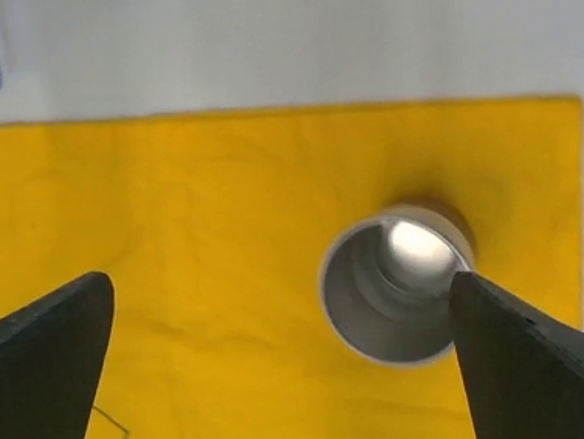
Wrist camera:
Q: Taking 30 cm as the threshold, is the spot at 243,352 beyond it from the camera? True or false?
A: True
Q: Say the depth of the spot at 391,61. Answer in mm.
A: 353 mm
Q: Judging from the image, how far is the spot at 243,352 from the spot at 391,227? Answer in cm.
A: 14.2 cm
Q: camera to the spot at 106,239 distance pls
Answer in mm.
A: 450 mm
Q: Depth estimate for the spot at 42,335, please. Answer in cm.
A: 10.7 cm
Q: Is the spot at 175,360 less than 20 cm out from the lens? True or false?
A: False
